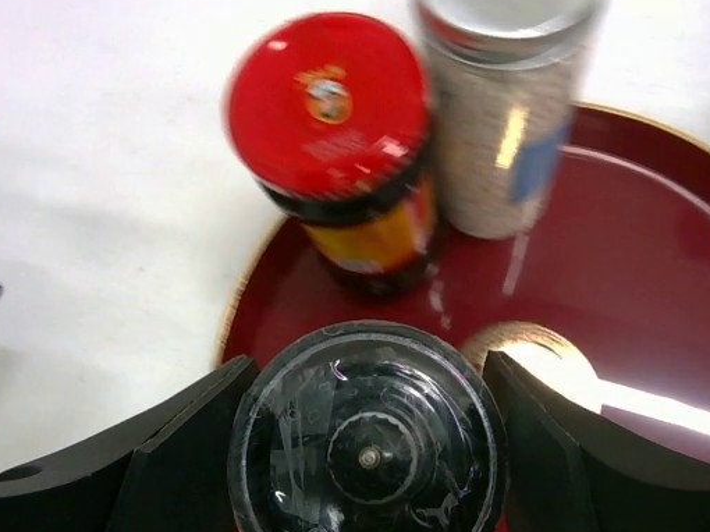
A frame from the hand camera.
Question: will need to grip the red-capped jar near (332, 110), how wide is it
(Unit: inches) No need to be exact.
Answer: The red-capped jar near (332, 110): about 2 inches.

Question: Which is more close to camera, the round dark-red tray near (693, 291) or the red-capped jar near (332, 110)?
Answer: The red-capped jar is closest.

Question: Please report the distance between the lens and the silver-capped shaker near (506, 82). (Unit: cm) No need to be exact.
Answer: Roughly 17 centimetres.

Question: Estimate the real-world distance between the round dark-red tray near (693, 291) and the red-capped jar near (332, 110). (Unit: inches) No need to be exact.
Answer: Best guess: 8 inches.

